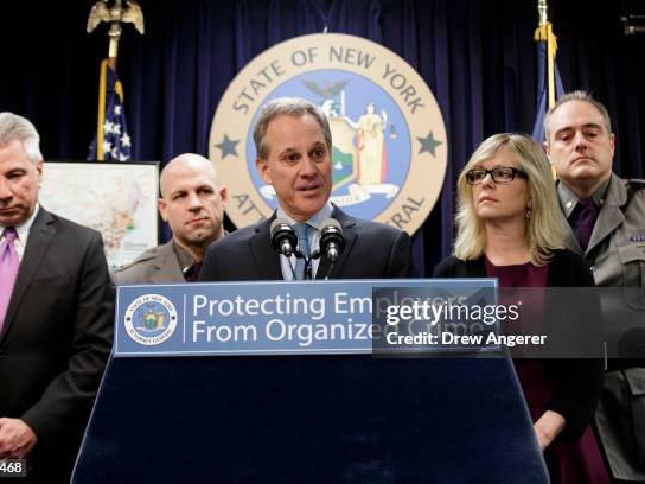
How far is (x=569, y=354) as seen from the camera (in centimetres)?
195

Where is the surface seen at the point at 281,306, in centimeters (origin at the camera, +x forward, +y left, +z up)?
(126, 7, -10)

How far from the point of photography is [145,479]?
1179mm

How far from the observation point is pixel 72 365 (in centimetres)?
225

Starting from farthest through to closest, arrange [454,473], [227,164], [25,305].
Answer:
[227,164] → [25,305] → [454,473]

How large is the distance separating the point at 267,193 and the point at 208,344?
10.2 feet

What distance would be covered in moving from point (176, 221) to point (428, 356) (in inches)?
72.2

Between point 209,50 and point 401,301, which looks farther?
point 209,50

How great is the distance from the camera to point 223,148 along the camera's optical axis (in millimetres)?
4373

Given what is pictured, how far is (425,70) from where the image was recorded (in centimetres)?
461

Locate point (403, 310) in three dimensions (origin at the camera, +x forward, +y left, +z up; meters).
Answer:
(1.25, -0.13, -0.11)

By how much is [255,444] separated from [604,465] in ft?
4.18

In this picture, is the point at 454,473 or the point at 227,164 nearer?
the point at 454,473

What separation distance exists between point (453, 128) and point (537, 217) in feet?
8.12

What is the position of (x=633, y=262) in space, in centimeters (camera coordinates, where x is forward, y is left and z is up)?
(238, -93, -6)

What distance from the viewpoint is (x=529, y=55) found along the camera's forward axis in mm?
4677

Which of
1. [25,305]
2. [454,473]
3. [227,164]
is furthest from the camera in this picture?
[227,164]

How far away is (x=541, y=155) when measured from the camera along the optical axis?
216 cm

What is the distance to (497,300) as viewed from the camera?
1.26 metres

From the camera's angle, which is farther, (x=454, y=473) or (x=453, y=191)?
(x=453, y=191)

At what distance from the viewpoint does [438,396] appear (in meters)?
1.23

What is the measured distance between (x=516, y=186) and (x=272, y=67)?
256 cm

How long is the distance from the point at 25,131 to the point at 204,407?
1.56 m
